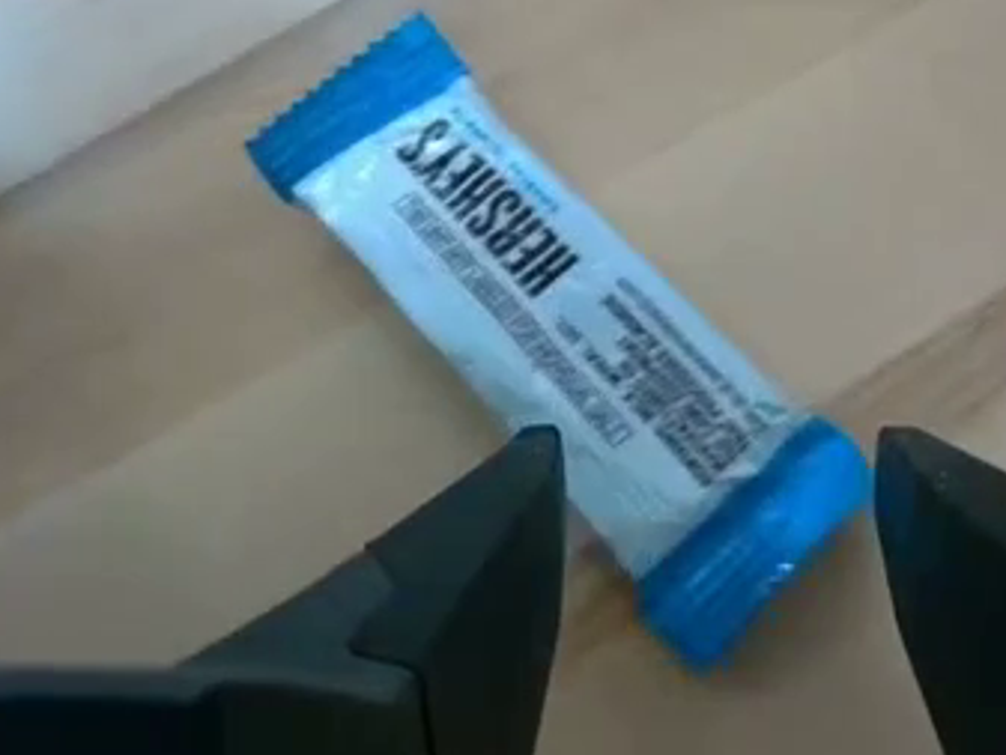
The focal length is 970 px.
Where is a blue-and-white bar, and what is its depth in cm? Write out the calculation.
Pixel: (538, 305)
Edge pixels: (346, 64), (790, 580)
Size in the image = √((790 − 346)² + (580 − 64)²) = 681 px
Real size ≈ 9.5 cm
Distance from the camera = focal length × real size / size in the image = 970 × 9.5 / 681 = 13.5 cm
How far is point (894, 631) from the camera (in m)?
0.12
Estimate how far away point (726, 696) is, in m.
0.12
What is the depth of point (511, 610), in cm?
7.9
